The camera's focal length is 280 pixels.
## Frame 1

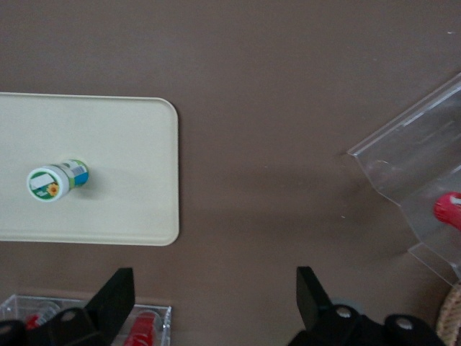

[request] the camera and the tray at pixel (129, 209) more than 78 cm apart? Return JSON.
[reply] {"result": false}
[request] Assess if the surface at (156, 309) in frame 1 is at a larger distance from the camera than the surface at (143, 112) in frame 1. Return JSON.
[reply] {"result": true}
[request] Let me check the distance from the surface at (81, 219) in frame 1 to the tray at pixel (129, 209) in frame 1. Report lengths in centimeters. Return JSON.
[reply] {"result_cm": 9.5}
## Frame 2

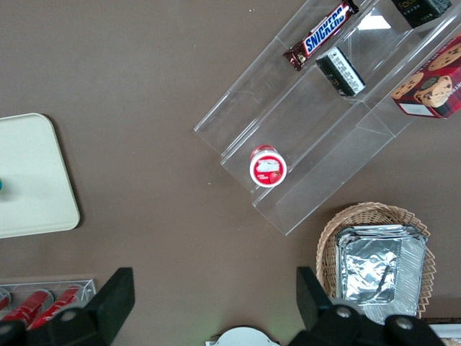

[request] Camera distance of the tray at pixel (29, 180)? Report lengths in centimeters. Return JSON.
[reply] {"result_cm": 61.6}
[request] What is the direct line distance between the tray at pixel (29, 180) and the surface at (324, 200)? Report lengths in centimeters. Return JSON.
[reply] {"result_cm": 62.7}
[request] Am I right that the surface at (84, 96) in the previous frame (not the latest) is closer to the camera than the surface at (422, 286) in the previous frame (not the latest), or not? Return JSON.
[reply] {"result": true}
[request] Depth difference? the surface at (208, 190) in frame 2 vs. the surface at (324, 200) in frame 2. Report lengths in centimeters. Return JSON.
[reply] {"result_cm": 15.9}
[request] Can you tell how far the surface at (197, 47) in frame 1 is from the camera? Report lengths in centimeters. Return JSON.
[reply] {"result_cm": 45.0}
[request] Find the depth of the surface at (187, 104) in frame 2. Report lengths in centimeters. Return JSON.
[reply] {"result_cm": 56.1}
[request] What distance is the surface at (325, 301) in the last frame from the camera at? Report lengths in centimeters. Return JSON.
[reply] {"result_cm": 10.5}
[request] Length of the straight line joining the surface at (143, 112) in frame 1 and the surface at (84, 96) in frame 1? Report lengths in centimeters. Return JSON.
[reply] {"result_cm": 10.2}
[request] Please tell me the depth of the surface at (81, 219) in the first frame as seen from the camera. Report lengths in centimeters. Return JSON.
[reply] {"result_cm": 51.4}
